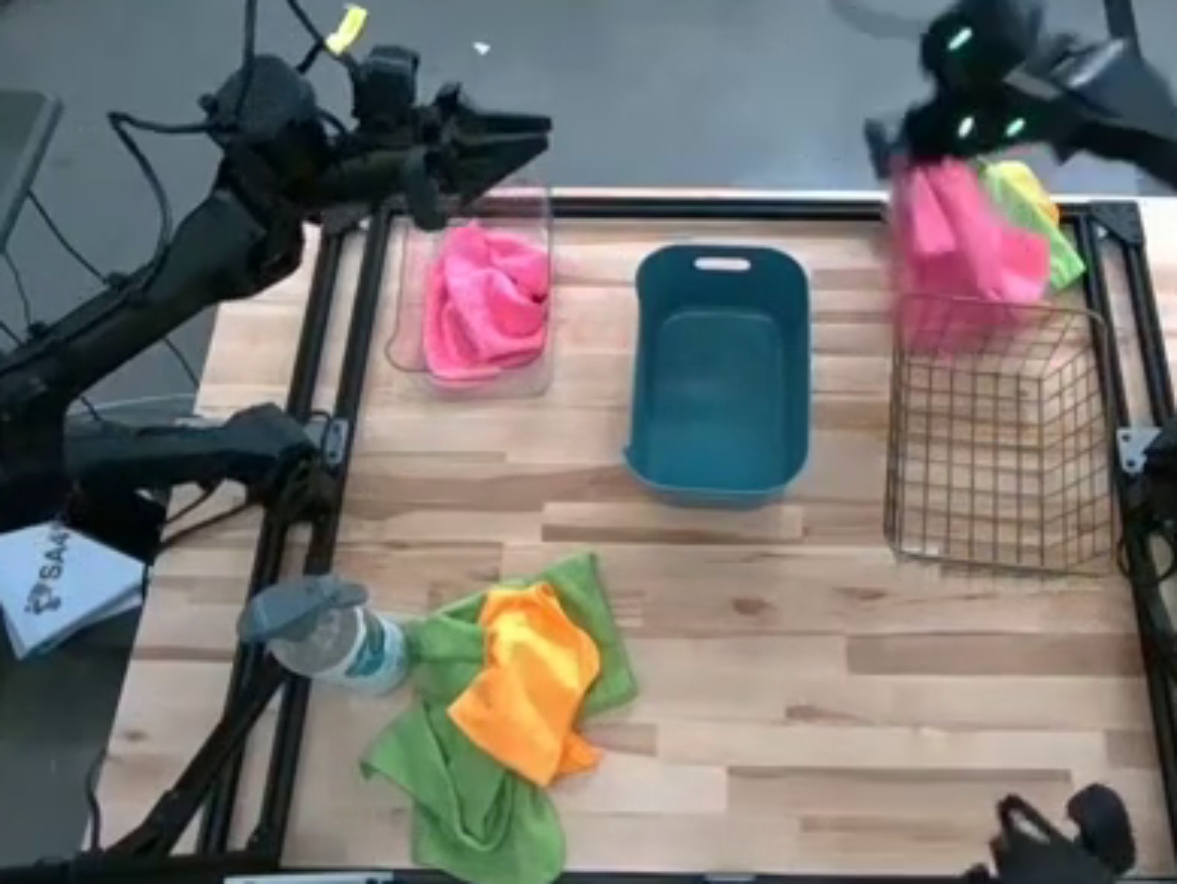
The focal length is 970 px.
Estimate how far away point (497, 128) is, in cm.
77.0
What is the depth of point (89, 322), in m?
0.68
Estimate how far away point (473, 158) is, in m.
0.73
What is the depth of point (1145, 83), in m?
0.70
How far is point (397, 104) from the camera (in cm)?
70.7
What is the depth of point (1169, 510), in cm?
94.1
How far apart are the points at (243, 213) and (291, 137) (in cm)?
8.4
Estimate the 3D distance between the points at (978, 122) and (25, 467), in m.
0.76
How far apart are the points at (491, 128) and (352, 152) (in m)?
0.11
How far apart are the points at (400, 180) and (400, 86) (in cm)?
8.2
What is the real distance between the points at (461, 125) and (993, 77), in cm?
42.3
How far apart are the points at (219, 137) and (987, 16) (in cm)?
56.0
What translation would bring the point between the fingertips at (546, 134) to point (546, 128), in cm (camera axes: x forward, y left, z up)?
1.6, 0.3, 0.9
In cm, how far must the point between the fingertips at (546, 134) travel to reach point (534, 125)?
2.1
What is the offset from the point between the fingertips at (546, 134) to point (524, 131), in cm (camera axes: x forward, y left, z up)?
1.7, 2.0, 0.6
